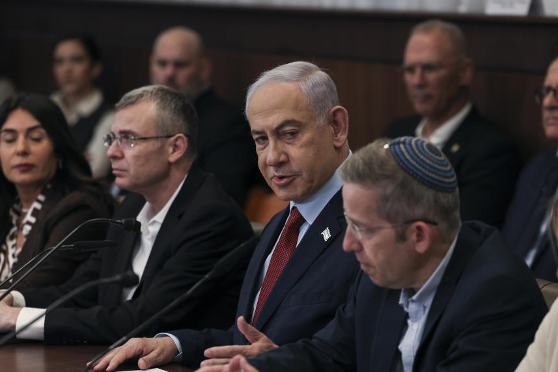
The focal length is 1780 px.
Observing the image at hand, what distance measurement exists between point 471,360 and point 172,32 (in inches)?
326

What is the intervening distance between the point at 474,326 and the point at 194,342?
1.59m

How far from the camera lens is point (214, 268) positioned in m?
5.19

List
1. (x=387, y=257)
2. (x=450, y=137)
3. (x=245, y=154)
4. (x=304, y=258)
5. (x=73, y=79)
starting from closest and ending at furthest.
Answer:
(x=387, y=257), (x=304, y=258), (x=450, y=137), (x=245, y=154), (x=73, y=79)

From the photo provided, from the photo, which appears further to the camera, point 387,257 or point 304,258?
point 304,258

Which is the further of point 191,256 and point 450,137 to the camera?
point 450,137

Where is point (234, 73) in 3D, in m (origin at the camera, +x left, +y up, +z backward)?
(0.32, 0.80, -12.68)

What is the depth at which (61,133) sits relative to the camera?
784cm

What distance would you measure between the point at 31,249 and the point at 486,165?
2700 millimetres

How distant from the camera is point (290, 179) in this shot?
5.56 m

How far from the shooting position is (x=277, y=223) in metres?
5.89

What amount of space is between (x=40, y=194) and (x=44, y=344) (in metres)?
2.05

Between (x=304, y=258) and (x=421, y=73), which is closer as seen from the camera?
(x=304, y=258)

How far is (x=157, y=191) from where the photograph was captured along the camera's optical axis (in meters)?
6.84

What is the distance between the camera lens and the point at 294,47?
12.0 metres

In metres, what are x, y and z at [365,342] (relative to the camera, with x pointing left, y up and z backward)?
(-0.22, -0.40, -4.60)

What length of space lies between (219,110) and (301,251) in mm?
6253

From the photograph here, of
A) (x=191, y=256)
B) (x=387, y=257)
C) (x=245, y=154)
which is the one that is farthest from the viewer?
(x=245, y=154)

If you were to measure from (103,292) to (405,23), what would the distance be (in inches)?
171

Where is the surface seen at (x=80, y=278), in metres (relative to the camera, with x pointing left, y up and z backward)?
(0.79, -0.37, -7.09)

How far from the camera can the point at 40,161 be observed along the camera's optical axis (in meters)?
7.76

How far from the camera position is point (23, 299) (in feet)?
21.8

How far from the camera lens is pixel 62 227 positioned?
7.41 m
